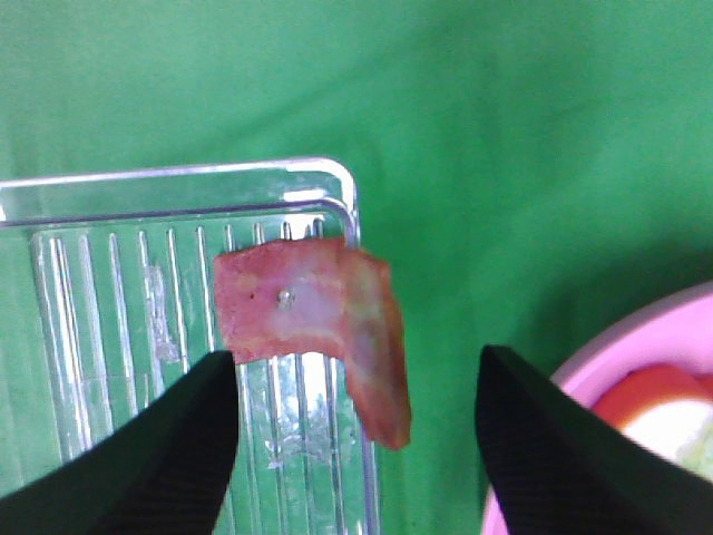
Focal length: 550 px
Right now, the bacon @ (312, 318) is 0.08 m from the gripper tips.
